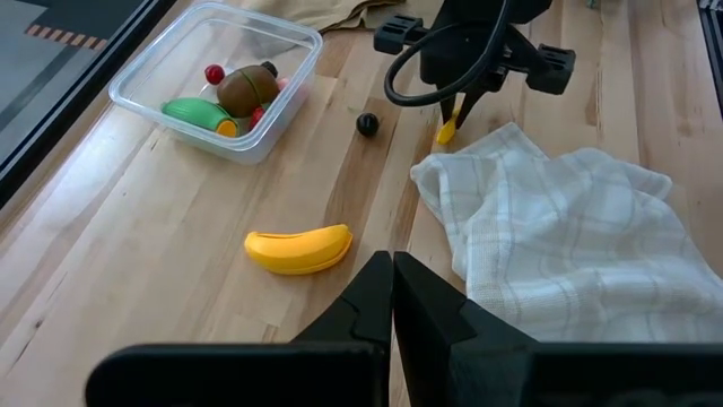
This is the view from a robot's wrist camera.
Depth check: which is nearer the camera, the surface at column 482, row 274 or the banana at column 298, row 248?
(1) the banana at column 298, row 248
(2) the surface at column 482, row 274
2
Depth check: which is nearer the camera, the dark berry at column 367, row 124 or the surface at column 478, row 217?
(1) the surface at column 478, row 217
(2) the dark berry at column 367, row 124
1
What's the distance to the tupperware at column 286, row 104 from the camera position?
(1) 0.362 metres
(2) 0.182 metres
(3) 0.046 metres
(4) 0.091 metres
1
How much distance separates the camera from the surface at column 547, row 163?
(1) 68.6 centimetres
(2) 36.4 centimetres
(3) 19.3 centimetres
2
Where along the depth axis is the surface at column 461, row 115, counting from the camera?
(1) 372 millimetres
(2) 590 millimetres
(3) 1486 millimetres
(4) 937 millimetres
1
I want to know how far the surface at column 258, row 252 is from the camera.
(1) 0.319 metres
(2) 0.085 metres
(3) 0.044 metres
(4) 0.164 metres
1
